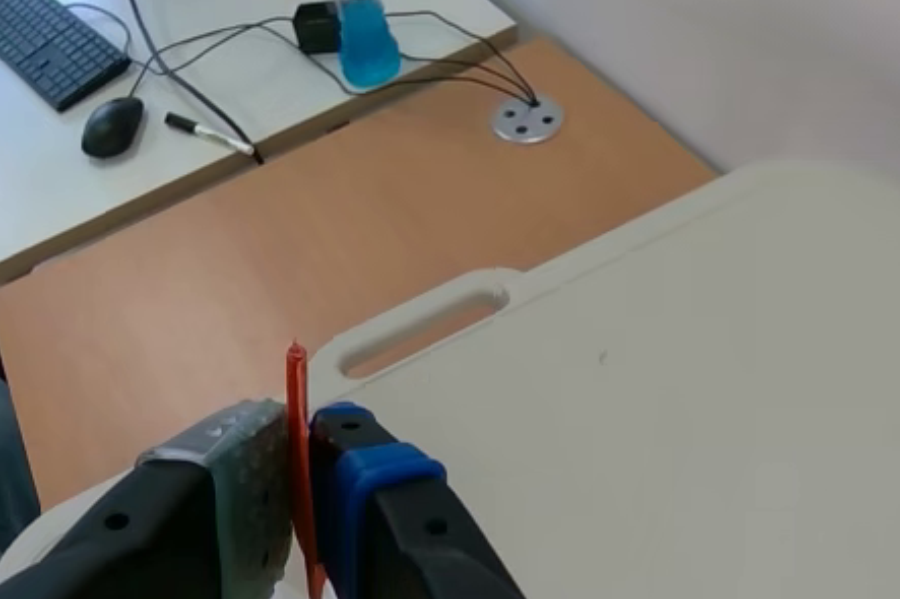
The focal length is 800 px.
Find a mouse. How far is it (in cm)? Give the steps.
Position in the image: (110, 132)
Edge pixels: (86, 127), (139, 127)
Span in the image = 139 - 86 = 53 px
True span ≈ 6.0 cm
Depth = focal length · true span / span in the image = 800 · 6.0 / 53 = 90.6 cm
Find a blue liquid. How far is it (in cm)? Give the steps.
Position in the image: (368, 53)
Edge pixels: (342, 42), (395, 42)
Span in the image = 395 - 342 = 53 px
True span ≈ 6.0 cm
Depth = focal length · true span / span in the image = 800 · 6.0 / 53 = 90.6 cm
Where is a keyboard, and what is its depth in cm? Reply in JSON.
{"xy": [66, 61], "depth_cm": 103.4}
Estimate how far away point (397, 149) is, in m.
0.865
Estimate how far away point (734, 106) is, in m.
0.712
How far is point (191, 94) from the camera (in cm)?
96.2
